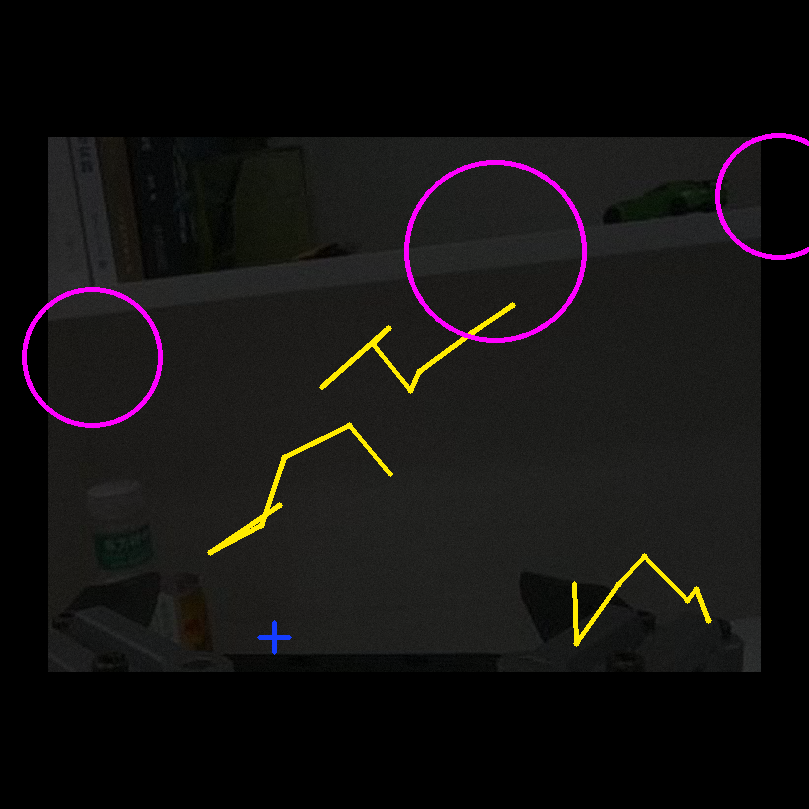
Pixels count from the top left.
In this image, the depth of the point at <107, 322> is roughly 71.6 cm.
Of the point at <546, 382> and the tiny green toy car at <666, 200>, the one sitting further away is the point at <546, 382>.
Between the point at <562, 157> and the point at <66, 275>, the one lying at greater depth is the point at <562, 157>.
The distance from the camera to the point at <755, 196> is 71.9 cm.
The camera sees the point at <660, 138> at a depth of 70.7 cm.
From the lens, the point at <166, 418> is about 73.6 cm away.
